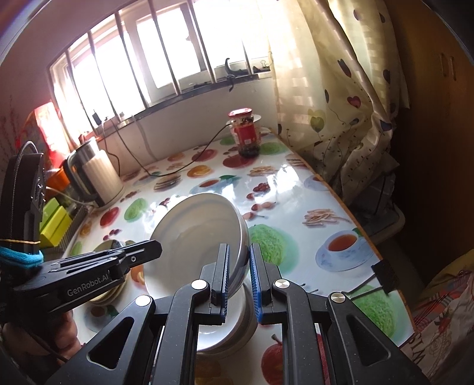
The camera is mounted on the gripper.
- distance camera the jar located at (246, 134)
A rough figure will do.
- 47 cm
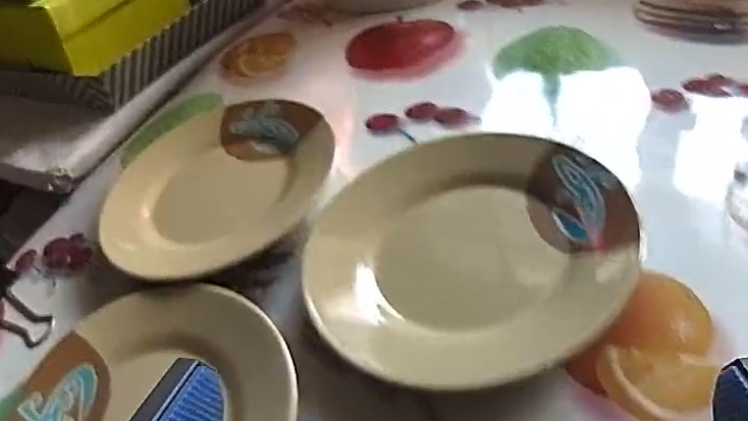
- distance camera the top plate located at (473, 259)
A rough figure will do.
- 27 cm
